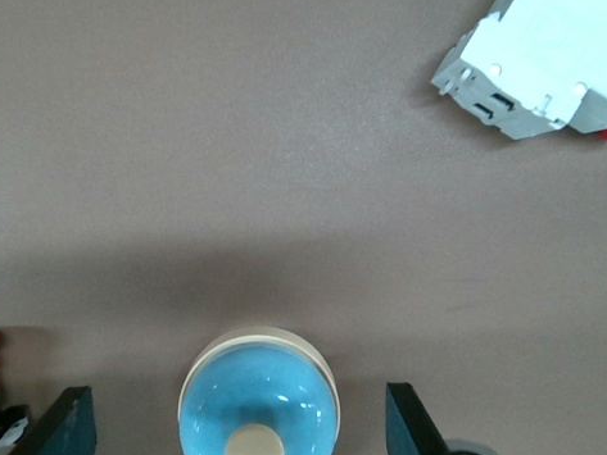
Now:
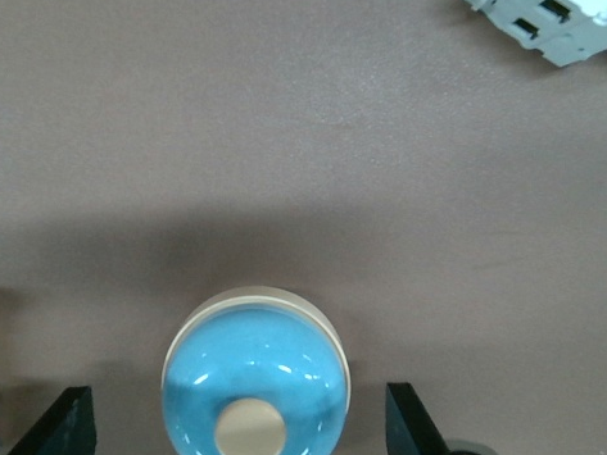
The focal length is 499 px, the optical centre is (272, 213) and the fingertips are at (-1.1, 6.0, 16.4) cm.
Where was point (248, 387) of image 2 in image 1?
[252, 414]
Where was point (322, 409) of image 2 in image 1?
[315, 433]
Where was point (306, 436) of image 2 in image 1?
out of view
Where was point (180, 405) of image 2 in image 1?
[194, 430]
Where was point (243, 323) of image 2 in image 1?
[247, 360]
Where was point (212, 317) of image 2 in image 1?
[221, 354]
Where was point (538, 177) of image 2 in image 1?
[499, 232]
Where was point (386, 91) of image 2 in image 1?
[369, 160]
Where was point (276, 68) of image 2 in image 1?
[276, 141]
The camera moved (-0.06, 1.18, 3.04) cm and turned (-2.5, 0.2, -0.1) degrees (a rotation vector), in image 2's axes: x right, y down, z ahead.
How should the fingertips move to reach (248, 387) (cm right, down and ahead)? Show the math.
In image 1: (252, 414)
Lens distortion: small
Corrected for the turn = (252, 414) rotated by (2.5, -0.2, 0.1) degrees = (250, 389)
Parallax in x = 250 - 248 = 2 px, too small to triangulate
Estimated depth ≈ 14.1 cm
Right of the camera = (x - centre x) × depth / focal length = (248 - 272) × 14.1 / 499 = -0.7 cm
Down from the camera = (y - centre y) × depth / focal length = (387 - 213) × 14.1 / 499 = 4.9 cm
From the fingertips = (right, down, depth) - fingertips = (-0.7, 4.9, 14.1) - (-1.1, 6.0, 16.4) = (0.4, -1.1, -2.3) cm
Between the fingers? maybe
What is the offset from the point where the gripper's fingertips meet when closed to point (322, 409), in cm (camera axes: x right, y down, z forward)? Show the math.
In image 1: (315, 433)
Lens distortion: small
Corrected for the turn = (315, 433) rotated by (2.5, -0.2, 0.1) degrees = (312, 407)
Parallax in x = 312 - 322 = -10 px
Pixels from centre = 312 - 272 = 40 px
Depth = (focal length × move right - pixels from centre × move ahead) / parallax = (499 × (-0.06) - 40 × 3.04) / (-10) = (-29.94 - 121.6) / (-10) = -151.54 / (-10) = 15.2 cm
Right of the camera = (x - centre x) × depth / focal length = (322 - 272) × 15.2 / 499 = 1.5 cm
Down from the camera = (y - centre y) × depth / focal length = (409 - 213) × 15.2 / 499 = 6.0 cm
From the fingertips = (right, down, depth) - fingertips = (1.5, 6.0, 15.2) - (-1.1, 6.0, 16.4) = (2.6, 0.0, -1.2) cm
Between the fingers? maybe
